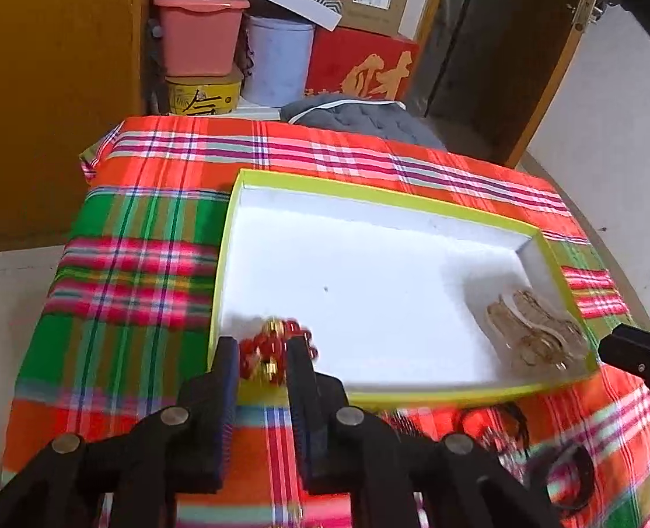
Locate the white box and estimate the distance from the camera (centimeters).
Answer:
(386, 277), 25.0 centimeters

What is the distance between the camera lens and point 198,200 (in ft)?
0.824

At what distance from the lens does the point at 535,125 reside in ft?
3.360

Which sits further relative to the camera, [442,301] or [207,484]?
[442,301]

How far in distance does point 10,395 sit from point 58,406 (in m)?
0.620

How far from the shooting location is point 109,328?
6.67 inches

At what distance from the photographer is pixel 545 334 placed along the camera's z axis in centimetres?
21.3

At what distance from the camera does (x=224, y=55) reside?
74.6 cm

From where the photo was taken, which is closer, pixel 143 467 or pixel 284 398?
pixel 143 467

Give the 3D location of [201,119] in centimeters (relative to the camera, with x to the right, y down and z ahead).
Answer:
(-12.1, -14.6, 32.5)

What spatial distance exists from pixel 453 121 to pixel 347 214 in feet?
6.506

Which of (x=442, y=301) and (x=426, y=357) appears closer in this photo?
(x=426, y=357)

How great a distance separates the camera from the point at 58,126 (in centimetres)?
48.6

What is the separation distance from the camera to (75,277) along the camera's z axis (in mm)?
181

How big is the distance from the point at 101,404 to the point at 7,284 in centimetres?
78.6

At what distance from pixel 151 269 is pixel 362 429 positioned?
17.5 centimetres

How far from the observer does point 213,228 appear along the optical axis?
0.238m

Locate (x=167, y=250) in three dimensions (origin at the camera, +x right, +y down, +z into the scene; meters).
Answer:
(-0.101, -0.008, 0.215)
